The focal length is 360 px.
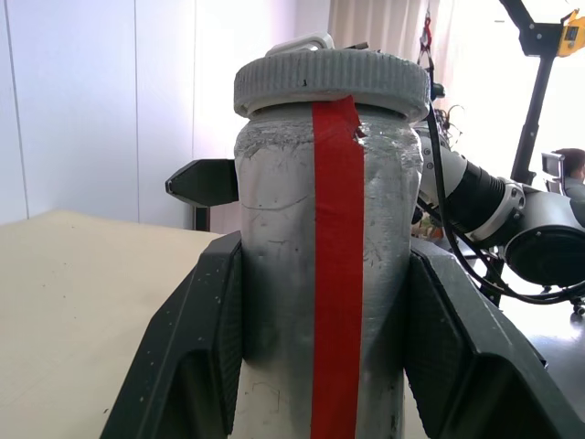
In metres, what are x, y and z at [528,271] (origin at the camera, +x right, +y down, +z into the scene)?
(0.204, 0.042, 0.305)

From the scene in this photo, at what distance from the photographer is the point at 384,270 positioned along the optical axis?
7.2cm

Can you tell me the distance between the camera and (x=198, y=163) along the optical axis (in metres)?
0.18

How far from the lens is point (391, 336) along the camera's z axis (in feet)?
0.25

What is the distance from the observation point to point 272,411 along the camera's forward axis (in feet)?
0.26

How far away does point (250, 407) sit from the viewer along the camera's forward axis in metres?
0.08

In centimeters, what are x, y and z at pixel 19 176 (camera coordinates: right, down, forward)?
(-56.4, -9.6, 74.3)

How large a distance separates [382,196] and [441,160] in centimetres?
23.0

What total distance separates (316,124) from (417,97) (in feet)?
0.08

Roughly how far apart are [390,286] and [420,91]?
0.136 feet

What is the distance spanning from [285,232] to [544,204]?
0.32 m

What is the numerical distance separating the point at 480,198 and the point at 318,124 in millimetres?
278

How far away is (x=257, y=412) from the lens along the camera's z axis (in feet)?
0.27

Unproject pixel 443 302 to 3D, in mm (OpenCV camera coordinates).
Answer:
(28, 14, 65)

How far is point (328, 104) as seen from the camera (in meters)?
0.07

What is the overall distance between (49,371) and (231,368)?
337 mm

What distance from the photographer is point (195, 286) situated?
0.07 meters

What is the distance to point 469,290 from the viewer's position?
0.217ft
